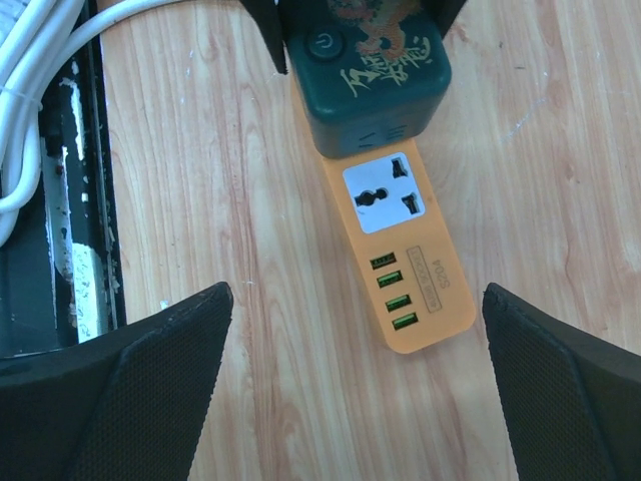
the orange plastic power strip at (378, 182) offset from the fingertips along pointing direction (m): 0.075
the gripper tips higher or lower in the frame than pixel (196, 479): higher
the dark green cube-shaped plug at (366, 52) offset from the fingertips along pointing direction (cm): 7.1
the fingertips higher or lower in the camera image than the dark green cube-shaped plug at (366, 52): lower
